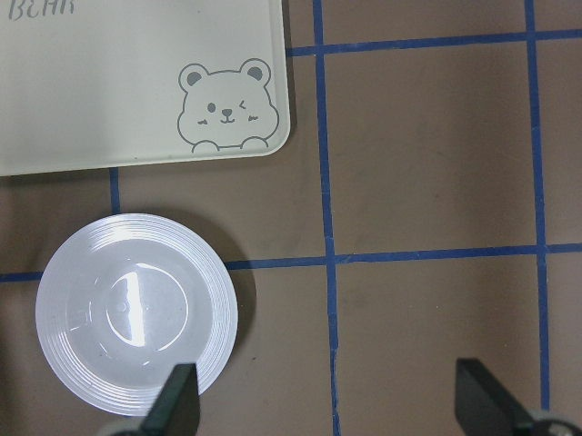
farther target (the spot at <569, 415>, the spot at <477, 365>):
The spot at <569, 415>
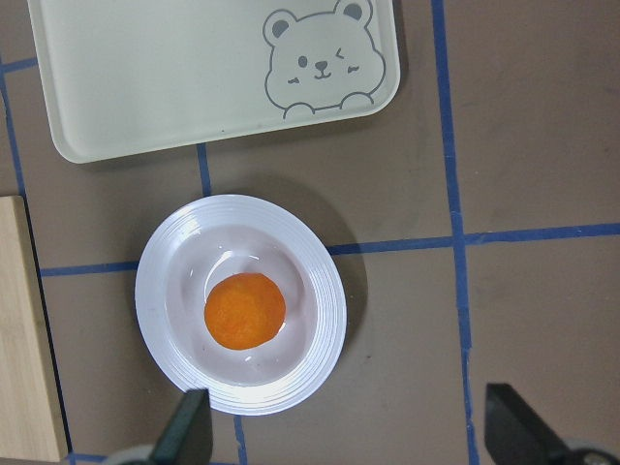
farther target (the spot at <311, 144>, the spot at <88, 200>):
The spot at <88, 200>
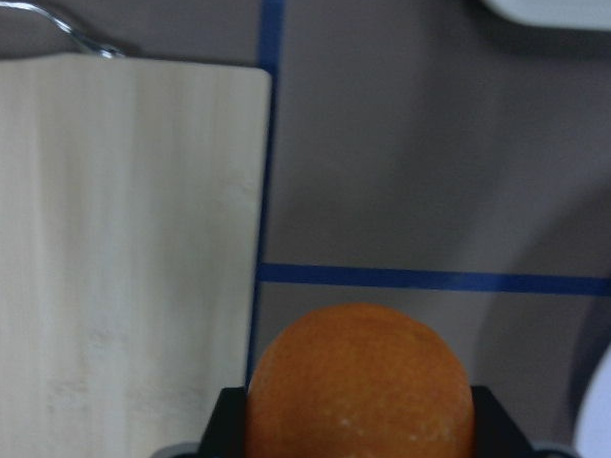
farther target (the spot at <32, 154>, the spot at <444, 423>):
The spot at <32, 154>
